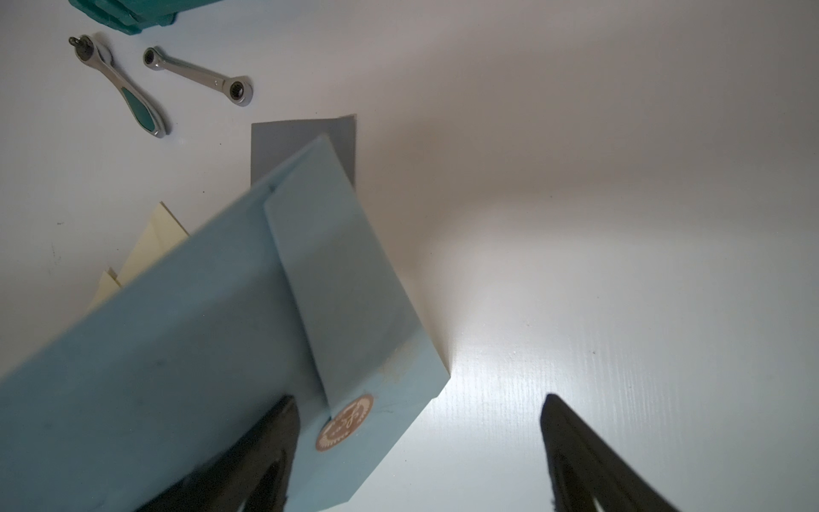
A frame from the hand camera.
Does the round seal fail to be farther from the lens than the blue envelope?
a. no
b. yes
a
Splitting the image with a vertical line between the blue envelope and the round seal, is the blue envelope in the right or left part?
a. left
b. right
a
Suppose you skip the round seal except when it is nearer the camera than the blue envelope. Do you skip the round seal?
a. yes
b. no
a
Turn this picture upside down. Is the blue envelope then on the left or right of the round seal?
a. left
b. right
b
